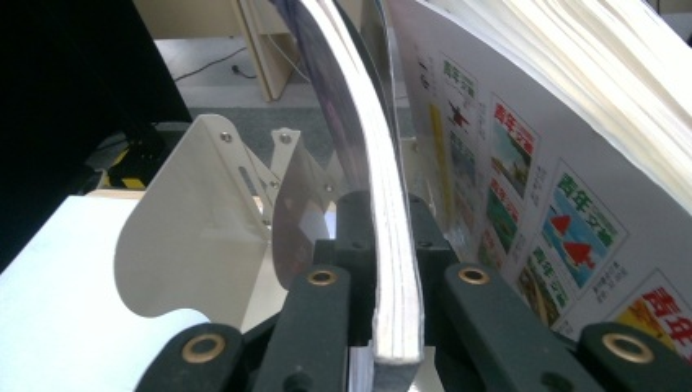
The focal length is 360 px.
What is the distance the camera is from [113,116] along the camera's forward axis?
1.425 metres

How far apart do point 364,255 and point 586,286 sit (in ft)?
0.212

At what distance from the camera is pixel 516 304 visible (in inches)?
2.40

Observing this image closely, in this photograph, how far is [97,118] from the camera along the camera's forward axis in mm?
1403

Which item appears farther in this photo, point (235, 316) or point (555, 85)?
point (235, 316)

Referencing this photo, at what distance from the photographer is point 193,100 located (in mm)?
1806

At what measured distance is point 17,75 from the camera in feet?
3.580

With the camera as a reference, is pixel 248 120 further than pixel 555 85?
Yes

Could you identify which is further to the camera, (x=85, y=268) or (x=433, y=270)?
(x=85, y=268)

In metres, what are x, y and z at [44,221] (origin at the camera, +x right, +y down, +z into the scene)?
(-1.037, 0.085, 1.212)

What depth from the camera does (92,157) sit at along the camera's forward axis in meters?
1.451

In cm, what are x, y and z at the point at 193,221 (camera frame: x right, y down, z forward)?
(-11.1, 1.8, 25.8)

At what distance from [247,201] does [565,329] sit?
0.909ft

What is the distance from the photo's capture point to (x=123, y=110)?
1337mm

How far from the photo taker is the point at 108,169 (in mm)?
1444

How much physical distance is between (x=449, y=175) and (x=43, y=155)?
1480mm

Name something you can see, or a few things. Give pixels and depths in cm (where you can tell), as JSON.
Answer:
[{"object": "white bookend plate", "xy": [196, 237], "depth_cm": 26.4}, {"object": "thin magazine", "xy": [359, 139]}]

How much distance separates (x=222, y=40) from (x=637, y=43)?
2.476 meters
